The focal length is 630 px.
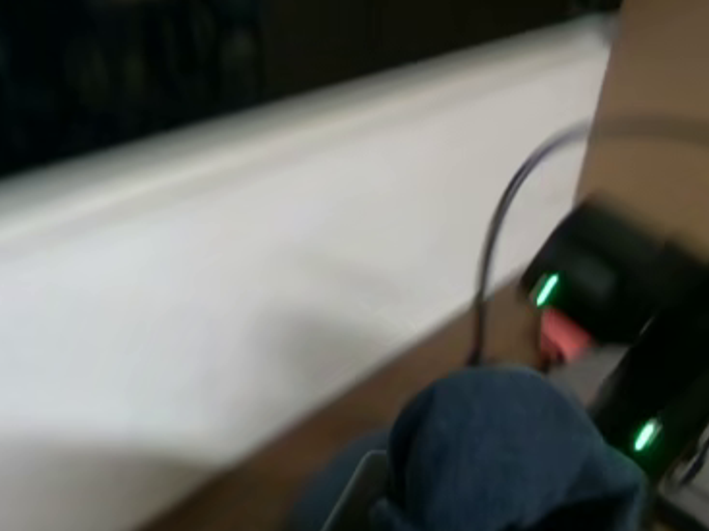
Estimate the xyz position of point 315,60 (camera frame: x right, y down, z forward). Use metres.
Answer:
(-0.036, -0.197, 0.610)

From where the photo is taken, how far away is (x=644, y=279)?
30.1 centimetres

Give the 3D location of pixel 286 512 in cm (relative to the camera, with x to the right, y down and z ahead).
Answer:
(-7.0, 26.5, 68.1)

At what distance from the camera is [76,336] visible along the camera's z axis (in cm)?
51.2

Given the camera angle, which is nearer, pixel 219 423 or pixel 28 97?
pixel 28 97

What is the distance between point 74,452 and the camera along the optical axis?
0.566 m

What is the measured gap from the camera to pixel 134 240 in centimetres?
50.8

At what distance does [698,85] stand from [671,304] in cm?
65.2

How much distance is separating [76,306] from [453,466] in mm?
468

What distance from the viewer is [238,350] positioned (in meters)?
0.649

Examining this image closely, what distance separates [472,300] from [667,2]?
1.633 feet

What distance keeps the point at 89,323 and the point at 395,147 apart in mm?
342

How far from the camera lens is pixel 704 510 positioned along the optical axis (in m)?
0.647

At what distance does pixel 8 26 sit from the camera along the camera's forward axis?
434 mm

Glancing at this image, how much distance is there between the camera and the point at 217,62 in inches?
21.44

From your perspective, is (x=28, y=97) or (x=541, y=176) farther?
(x=541, y=176)

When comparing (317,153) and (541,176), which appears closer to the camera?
(317,153)
